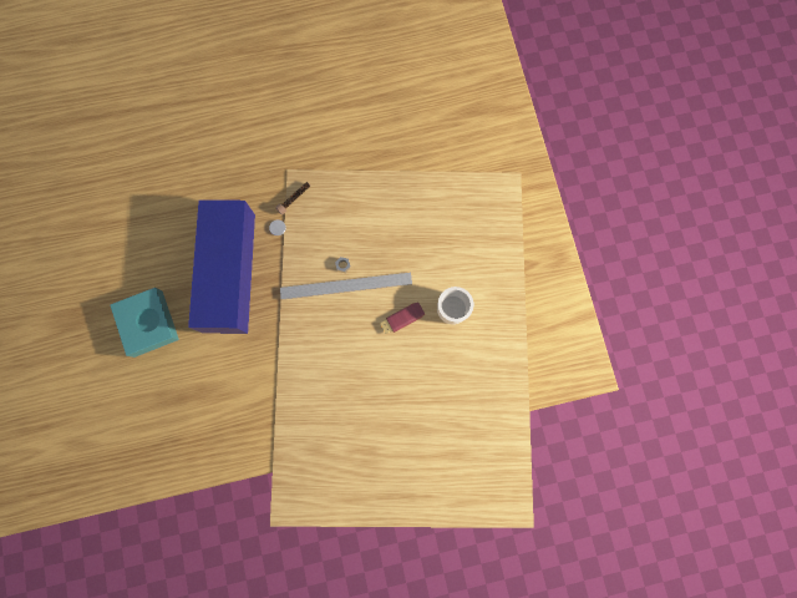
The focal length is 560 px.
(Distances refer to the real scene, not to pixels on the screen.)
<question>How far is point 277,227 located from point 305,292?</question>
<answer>~87 mm</answer>
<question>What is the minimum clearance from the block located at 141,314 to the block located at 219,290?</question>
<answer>~28 mm</answer>
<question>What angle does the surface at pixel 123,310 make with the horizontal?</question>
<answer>~0 deg</answer>
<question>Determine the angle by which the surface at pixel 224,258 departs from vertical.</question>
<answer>~90 deg</answer>
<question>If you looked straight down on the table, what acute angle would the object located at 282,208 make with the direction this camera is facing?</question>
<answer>~42 deg</answer>
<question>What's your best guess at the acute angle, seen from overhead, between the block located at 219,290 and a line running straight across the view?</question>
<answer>~90 deg</answer>
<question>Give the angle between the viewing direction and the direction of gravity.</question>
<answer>~11 deg</answer>
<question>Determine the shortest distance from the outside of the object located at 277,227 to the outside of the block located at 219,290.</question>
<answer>~19 mm</answer>
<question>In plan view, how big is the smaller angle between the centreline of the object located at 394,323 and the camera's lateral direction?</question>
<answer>~29 deg</answer>
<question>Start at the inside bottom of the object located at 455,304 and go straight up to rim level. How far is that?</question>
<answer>~28 mm</answer>
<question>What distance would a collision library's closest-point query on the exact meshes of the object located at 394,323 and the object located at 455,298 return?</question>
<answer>~15 mm</answer>
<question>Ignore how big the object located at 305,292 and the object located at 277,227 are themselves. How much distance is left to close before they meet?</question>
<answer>~64 mm</answer>
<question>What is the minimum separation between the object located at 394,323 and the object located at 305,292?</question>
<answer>~23 mm</answer>
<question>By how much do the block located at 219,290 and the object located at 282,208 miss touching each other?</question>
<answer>~26 mm</answer>
